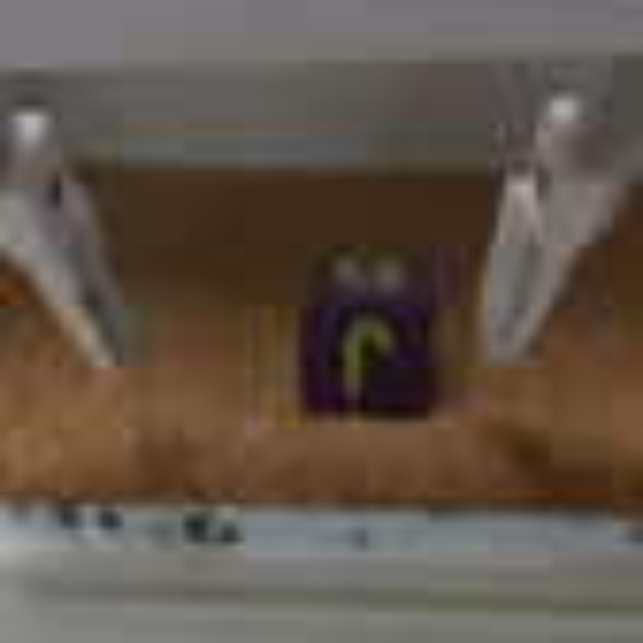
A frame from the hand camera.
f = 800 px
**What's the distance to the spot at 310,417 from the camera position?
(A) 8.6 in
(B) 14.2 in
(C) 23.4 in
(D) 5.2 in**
(A)

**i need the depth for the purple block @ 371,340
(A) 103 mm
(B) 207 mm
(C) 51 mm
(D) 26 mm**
(B)

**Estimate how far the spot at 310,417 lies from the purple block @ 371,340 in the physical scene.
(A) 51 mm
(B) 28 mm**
(B)

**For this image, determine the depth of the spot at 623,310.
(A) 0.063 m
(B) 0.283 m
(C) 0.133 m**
(B)

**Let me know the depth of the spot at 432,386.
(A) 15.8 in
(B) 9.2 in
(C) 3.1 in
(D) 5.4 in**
(B)

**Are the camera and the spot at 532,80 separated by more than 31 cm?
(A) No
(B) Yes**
(B)

